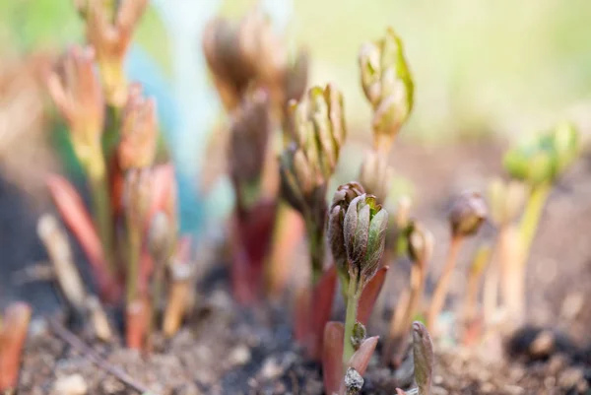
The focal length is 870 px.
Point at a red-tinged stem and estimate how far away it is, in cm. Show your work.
Pixel: (84, 234)
Edges: (54, 175), (116, 299)
Apparent span = √((116 - 54)² + (299 - 175)²) = 139 px
Actual span ≈ 5.4 cm
Depth = focal length · actual span / apparent span = 870 · 5.4 / 139 = 33.8 cm
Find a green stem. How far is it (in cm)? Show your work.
Pixel: (102, 210)
Edges: (97, 159), (111, 273)
Apparent span = √((111 - 97)² + (273 - 159)²) = 115 px
Actual span ≈ 4.5 cm
Depth = focal length · actual span / apparent span = 870 · 4.5 / 115 = 34.0 cm
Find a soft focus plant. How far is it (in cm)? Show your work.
Pixel: (252, 137)
Edges: (252, 10), (258, 296)
Apparent span = √((258 - 252)² + (296 - 10)²) = 286 px
Actual span ≈ 11.3 cm
Depth = focal length · actual span / apparent span = 870 · 11.3 / 286 = 34.4 cm
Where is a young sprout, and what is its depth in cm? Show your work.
Pixel: (87, 132)
Edges: (69, 49), (112, 272)
Apparent span = √((112 - 69)² + (272 - 49)²) = 227 px
Actual span ≈ 8.4 cm
Depth = focal length · actual span / apparent span = 870 · 8.4 / 227 = 32.2 cm
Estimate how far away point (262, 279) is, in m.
0.37
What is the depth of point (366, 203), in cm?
25.4
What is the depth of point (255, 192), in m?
0.34
